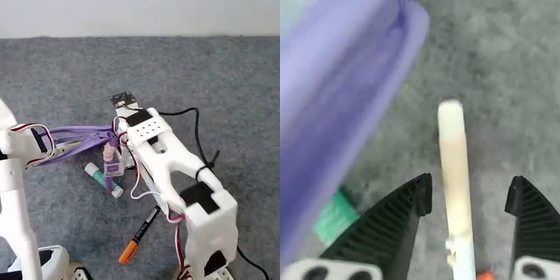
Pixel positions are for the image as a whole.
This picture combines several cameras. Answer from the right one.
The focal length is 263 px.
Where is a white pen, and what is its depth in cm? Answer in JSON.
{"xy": [454, 169], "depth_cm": 12.4}
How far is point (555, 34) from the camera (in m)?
0.109
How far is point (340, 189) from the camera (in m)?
0.136
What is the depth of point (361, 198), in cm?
13.9
